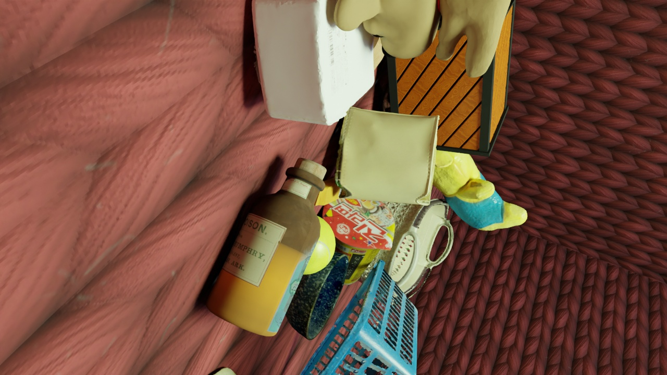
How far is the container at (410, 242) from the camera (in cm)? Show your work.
Edges: (410, 204), (410, 297)
Real span ≈ 16.0 cm
Apparent span = 297 − 204 = 93 px
Focal length ≈ 480 px
Distance from the camera = focal length × real span / apparent span = 480 × 16.0 / 93 = 82.6 cm
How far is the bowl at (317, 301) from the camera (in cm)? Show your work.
Edges: (337, 252), (301, 335)
Real span ≈ 11.5 cm
Apparent span = √((337 − 301)² + (335 − 252)²) = 90 px
Distance from the camera = focal length × real span / apparent span = 480 × 11.5 / 90 = 61.3 cm
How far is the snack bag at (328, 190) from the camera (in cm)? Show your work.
Edges: (333, 178), (320, 205)
Real span ≈ 3.9 cm
Apparent span = √((333 − 320)² + (205 − 178)²) = 30 px
Distance from the camera = focal length × real span / apparent span = 480 × 3.9 / 30 = 62.4 cm
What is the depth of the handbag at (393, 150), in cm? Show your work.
Edges: (338, 151), (434, 161)
Real span ≈ 11.8 cm
Apparent span = √((434 − 338)² + (161 − 151)²) = 97 px
Distance from the camera = focal length × real span / apparent span = 480 × 11.8 / 97 = 58.4 cm
